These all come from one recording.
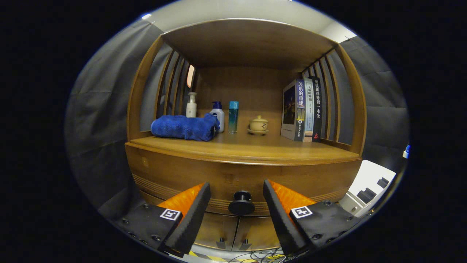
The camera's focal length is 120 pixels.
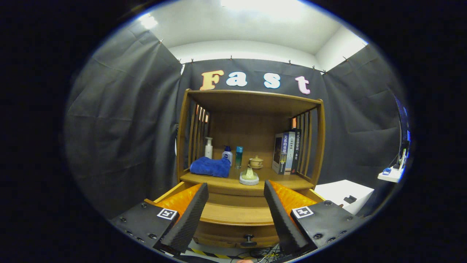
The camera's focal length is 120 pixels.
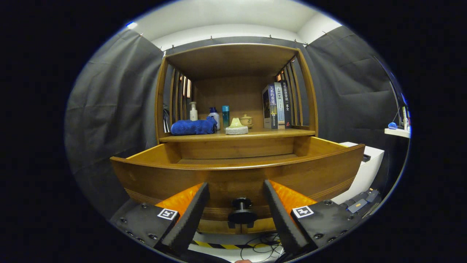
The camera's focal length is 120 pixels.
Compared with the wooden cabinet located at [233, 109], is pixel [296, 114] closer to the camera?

Yes.

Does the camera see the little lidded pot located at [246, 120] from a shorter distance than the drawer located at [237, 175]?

No.

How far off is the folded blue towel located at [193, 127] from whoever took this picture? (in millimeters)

420 millimeters.

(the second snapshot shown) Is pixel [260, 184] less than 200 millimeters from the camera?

No.

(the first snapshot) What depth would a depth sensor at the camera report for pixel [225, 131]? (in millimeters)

528 millimeters.

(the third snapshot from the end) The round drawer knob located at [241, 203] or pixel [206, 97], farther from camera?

Pixel [206, 97].

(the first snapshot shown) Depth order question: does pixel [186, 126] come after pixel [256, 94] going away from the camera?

No.

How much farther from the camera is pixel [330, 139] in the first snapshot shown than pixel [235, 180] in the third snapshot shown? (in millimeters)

154 millimeters.

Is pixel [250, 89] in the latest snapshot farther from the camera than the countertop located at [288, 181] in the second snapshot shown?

Yes.

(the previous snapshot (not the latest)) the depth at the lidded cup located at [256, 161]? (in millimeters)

666 millimeters.

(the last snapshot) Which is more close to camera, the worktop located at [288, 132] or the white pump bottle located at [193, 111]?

The worktop.

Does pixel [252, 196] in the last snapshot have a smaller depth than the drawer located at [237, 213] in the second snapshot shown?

Yes.

